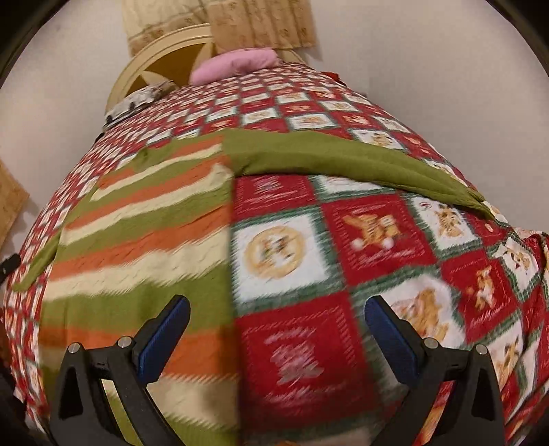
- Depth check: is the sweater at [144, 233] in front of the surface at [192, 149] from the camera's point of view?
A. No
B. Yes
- B.
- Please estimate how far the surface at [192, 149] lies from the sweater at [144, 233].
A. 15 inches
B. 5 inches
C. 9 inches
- C.
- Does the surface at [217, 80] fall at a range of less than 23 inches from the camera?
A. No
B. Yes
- A.
